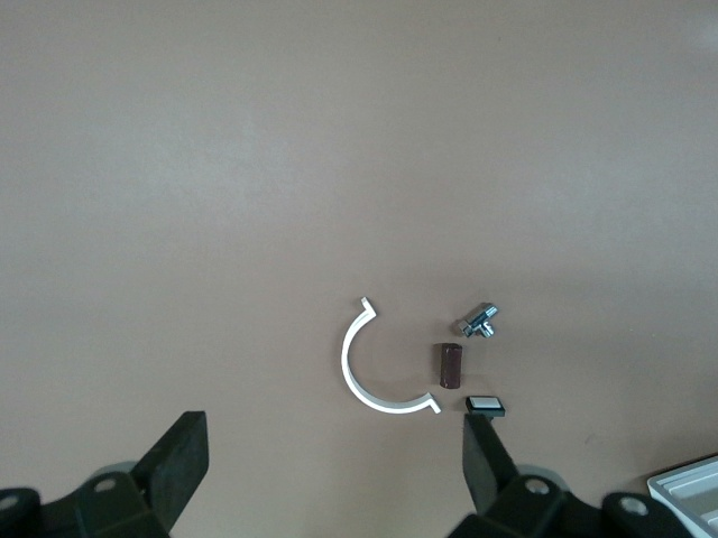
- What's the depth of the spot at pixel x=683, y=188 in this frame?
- approx. 62 cm
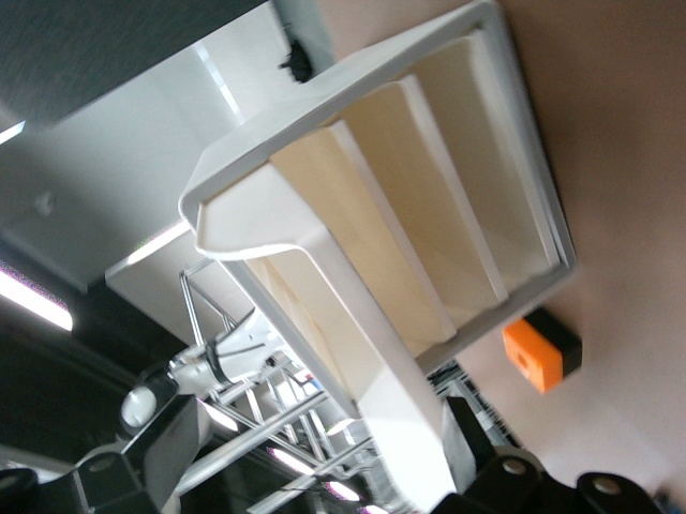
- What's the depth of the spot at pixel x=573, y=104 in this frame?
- approx. 32 cm
